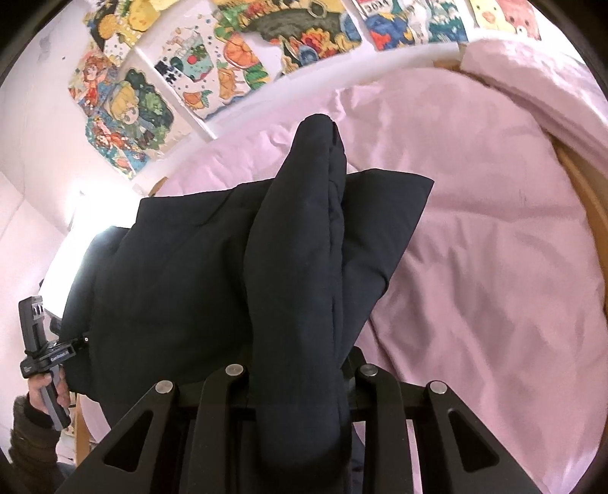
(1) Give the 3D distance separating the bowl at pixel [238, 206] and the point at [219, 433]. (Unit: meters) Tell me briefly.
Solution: No bowl in view, so I can't say.
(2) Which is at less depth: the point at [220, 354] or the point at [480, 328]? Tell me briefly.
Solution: The point at [220, 354] is closest.
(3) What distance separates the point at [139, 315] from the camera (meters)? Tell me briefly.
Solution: 0.138 meters, roughly.
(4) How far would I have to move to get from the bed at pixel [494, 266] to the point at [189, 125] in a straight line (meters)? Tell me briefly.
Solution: They're about 0.827 meters apart.
